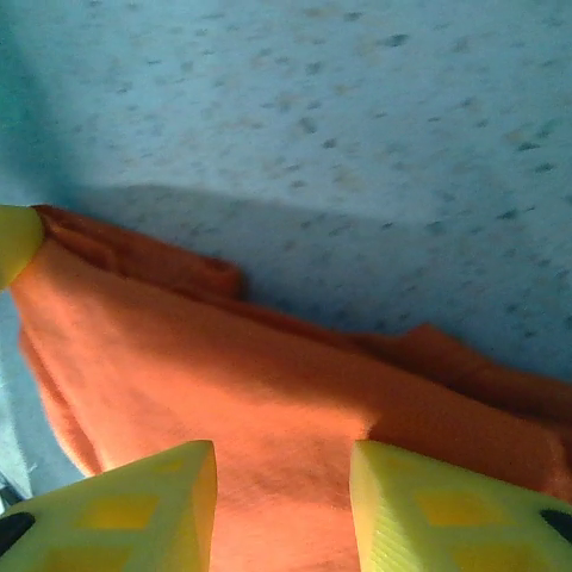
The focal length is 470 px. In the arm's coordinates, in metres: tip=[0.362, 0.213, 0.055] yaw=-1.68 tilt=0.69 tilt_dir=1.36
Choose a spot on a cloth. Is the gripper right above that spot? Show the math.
Cloth: at (250, 381)
Where the gripper would land: (330, 421)
Offset right in the picture: about -0.023 m
Offset up in the picture: about 0.001 m
Picture right, in the arm's axes = (cos(yaw), sin(yaw)) = (cos(-1.68), sin(-1.68)) = (-0.109, -0.994)
Picture up, in the arm's axes = (-sin(yaw), cos(yaw)) = (0.994, -0.109)
Move = offset right * picture right + offset up * picture up = -0.023 * (-0.109, -0.994) + 0.001 * (0.994, -0.109) = (0.004, 0.023) m
Goal = tip + move = (0.362, 0.213) + (0.004, 0.023) = (0.366, 0.236) m
Length of the move = sqrt(0.004^2 + 0.023^2) = 0.023 m
Lined up (within 0.02 m)? 0.023 >= 0.02, so no
